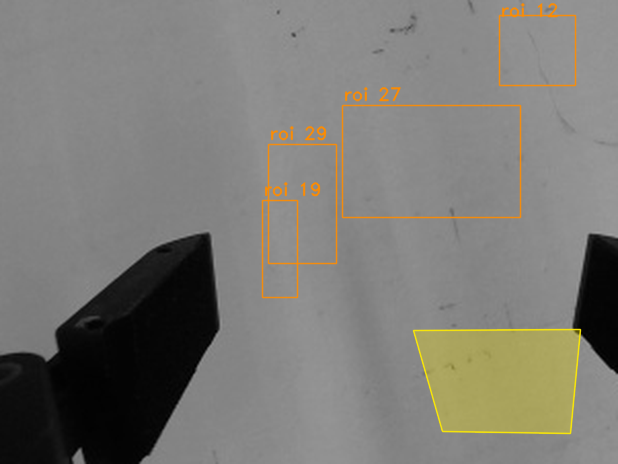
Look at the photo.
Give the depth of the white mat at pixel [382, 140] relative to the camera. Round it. Roughly 0.21 metres
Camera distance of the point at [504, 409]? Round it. Roughly 0.20 metres
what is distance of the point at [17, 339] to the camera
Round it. Roughly 0.22 metres
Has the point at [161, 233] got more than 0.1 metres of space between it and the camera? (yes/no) Yes
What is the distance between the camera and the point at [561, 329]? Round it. Roughly 0.20 metres
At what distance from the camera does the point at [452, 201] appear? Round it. Roughly 0.21 metres
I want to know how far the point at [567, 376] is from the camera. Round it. Roughly 0.20 metres
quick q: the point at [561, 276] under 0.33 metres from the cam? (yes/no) Yes
